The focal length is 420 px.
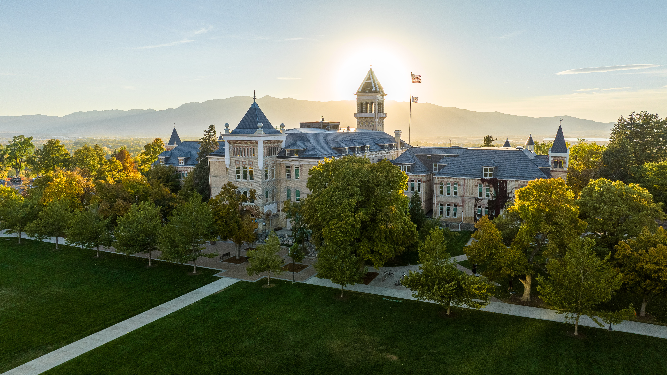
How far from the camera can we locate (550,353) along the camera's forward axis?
90.0 feet

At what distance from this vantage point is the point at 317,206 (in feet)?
131

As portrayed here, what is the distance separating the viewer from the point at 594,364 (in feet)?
85.8

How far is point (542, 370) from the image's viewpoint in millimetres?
25562

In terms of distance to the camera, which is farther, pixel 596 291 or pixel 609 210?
pixel 609 210

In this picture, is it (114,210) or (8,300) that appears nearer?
(8,300)

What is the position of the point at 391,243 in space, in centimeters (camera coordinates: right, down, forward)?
(539, 516, 3891)

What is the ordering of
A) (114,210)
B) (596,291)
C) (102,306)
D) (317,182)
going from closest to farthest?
1. (596,291)
2. (102,306)
3. (317,182)
4. (114,210)

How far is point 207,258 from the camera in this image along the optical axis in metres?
49.8

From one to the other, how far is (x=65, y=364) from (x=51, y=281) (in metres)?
19.1

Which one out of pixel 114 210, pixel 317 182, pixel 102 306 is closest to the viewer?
pixel 102 306

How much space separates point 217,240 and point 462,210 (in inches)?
1426

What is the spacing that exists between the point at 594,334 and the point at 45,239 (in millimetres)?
65725

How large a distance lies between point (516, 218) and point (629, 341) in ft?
40.9

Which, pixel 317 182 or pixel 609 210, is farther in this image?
pixel 317 182

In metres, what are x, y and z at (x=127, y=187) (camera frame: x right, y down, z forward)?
(-30.15, -0.01, 61.38)

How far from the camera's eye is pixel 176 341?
29.7 meters

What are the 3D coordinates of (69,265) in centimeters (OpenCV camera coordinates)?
(-2960, 880, 4709)

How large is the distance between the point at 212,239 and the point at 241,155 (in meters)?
17.6

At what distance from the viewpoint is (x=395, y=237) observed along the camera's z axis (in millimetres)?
38656

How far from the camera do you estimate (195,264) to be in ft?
153

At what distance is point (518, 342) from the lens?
28.8 meters

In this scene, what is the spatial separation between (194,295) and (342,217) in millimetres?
15173
